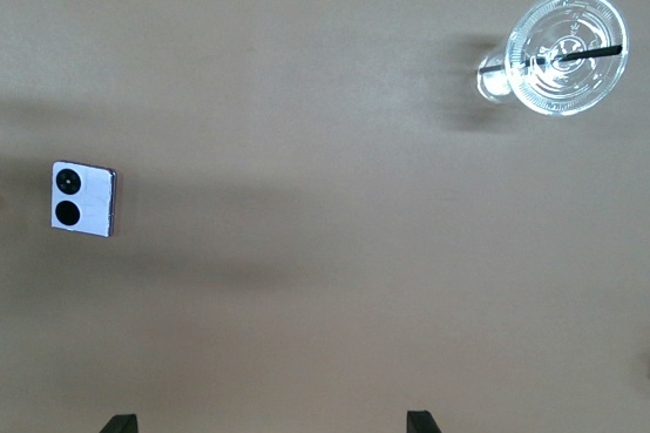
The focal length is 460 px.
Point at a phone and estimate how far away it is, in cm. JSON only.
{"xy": [83, 200], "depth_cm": 55.8}
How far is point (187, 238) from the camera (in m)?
0.579
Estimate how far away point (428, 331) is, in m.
0.590
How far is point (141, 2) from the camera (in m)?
0.510
